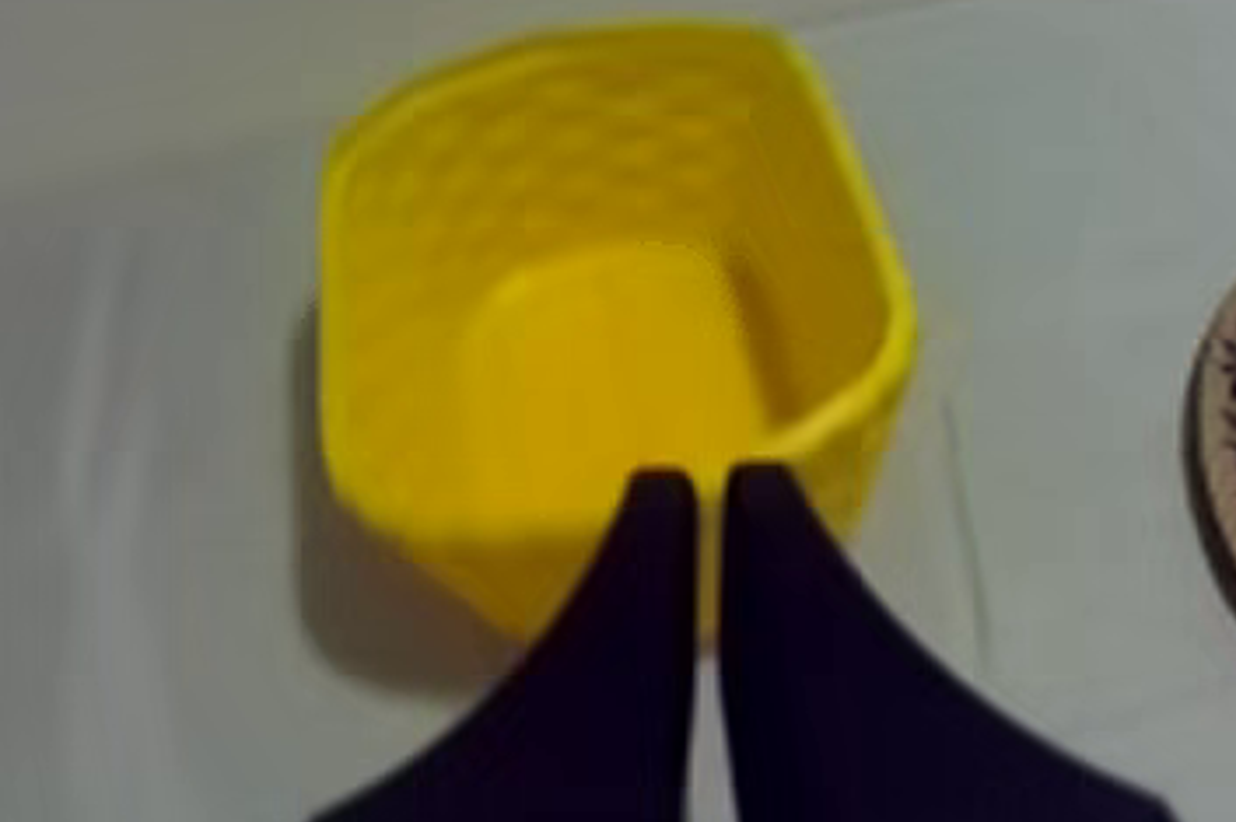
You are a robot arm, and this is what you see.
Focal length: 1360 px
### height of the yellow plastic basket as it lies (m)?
It's 0.12 metres tall.

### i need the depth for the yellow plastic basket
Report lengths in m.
About 0.61 metres.

